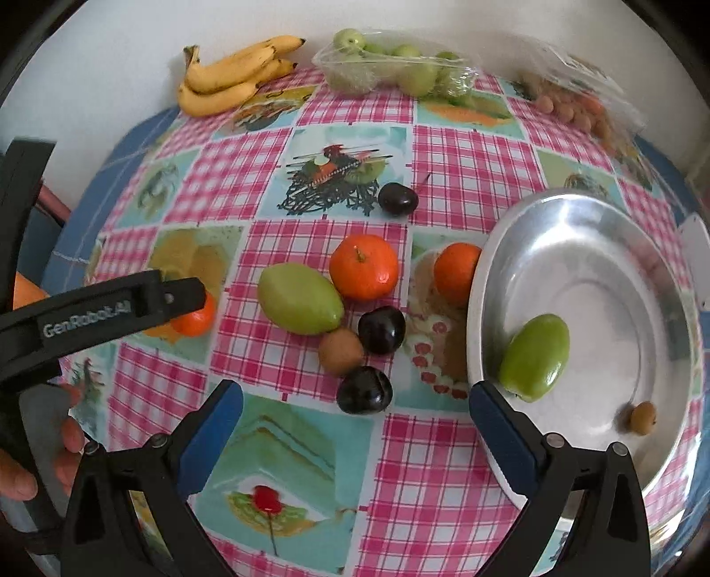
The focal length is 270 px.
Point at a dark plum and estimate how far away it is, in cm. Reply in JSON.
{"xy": [364, 391], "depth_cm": 13.2}
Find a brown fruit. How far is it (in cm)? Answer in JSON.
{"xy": [341, 351], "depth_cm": 14.3}
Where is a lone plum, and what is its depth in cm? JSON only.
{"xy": [397, 199], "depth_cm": 17.4}
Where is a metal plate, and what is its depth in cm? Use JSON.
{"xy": [577, 249], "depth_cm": 15.8}
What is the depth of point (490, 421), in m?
0.09
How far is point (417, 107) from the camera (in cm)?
23.1
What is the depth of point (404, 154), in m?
0.21
